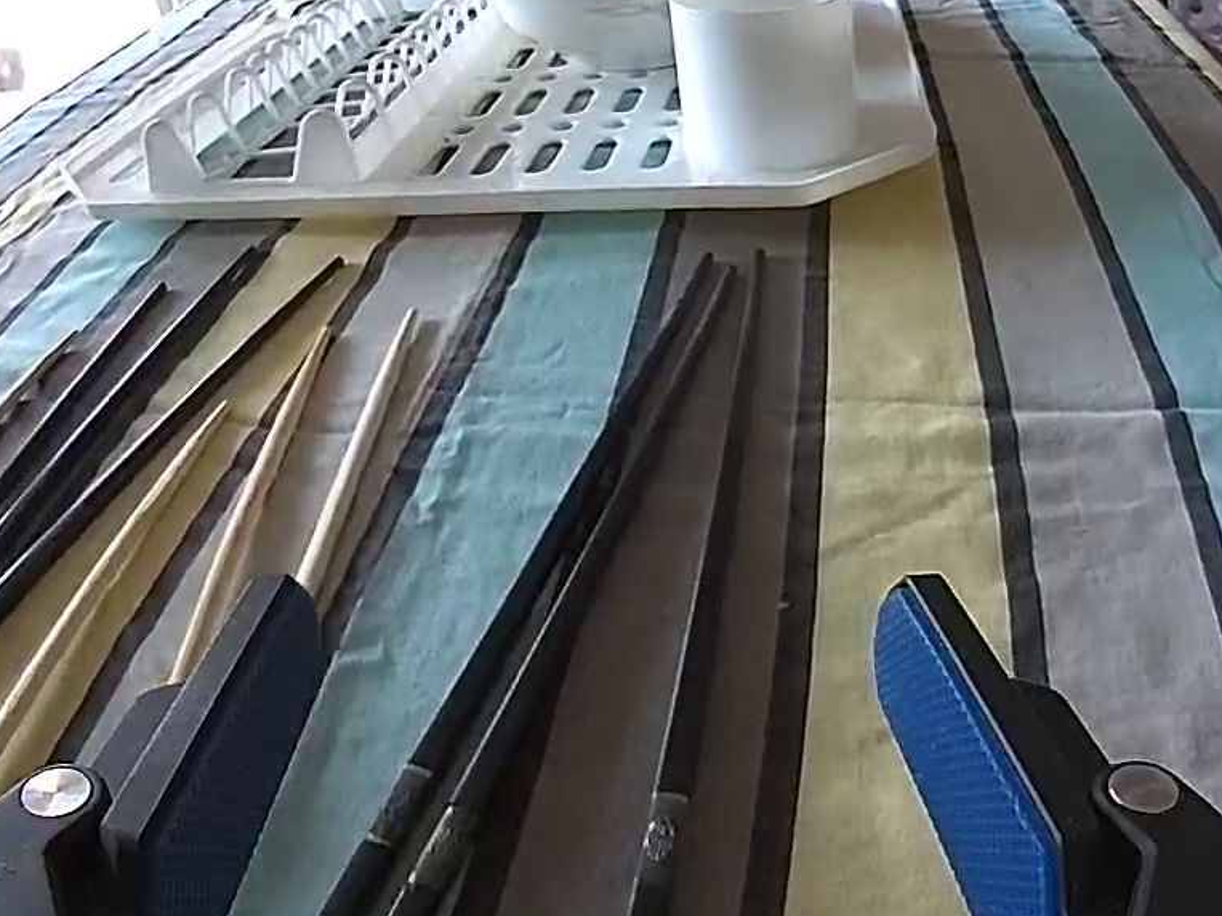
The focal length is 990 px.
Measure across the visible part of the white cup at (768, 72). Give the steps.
Physical span ≈ 6.4 cm
Edges: (678, 77), (854, 68)
Apparent span = sqrt((854 - 678)^2 + (77 - 68)^2) = 176 px
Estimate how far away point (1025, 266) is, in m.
0.308
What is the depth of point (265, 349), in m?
0.313
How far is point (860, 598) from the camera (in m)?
0.209
